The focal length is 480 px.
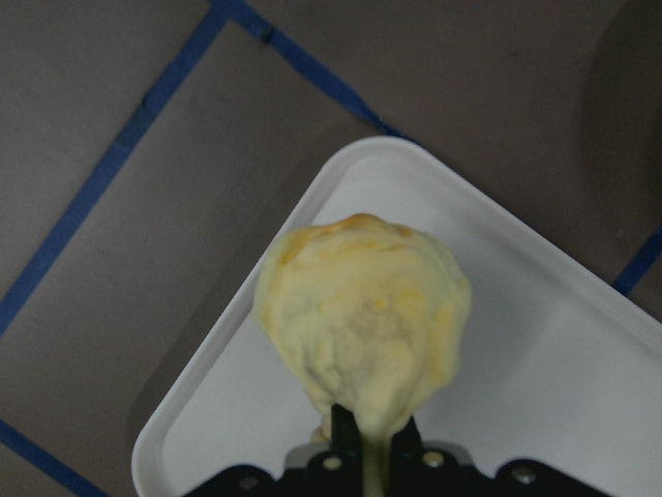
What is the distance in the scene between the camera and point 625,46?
0.231m

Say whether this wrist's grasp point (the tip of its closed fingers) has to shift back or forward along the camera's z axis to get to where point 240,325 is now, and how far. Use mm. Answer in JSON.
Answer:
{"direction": "forward", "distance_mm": 79}

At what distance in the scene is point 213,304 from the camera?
0.239 metres

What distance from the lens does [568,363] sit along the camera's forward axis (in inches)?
9.54

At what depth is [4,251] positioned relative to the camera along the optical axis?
9.30 inches

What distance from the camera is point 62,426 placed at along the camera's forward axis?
9.60 inches

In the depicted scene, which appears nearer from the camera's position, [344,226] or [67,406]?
[344,226]

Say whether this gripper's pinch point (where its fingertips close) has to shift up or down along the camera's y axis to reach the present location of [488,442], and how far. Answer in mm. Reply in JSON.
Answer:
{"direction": "down", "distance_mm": 41}

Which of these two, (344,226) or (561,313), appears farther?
(561,313)

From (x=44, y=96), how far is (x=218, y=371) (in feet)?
0.516

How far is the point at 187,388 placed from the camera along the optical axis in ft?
0.785

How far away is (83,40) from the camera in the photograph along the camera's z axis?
0.228 metres

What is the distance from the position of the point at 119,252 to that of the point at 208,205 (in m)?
0.050

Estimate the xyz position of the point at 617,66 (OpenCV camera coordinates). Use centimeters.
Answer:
(13.8, -8.8, 23.2)

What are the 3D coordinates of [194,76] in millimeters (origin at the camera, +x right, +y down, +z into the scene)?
(-66, -83, 230)

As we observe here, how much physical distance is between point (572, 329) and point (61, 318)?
10.05 inches

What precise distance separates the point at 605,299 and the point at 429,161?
0.367 ft

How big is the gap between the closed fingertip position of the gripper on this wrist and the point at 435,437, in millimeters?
102

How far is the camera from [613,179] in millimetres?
237

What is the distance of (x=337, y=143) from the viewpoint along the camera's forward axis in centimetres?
23.4

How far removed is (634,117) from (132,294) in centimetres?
26.2

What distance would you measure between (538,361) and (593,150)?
0.108 m

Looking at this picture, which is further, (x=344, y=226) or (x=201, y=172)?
(x=201, y=172)

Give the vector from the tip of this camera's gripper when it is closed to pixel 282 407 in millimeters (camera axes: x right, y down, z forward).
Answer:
(-37, 22, 83)

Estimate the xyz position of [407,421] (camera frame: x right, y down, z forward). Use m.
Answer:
(0.021, 0.049, 0.136)
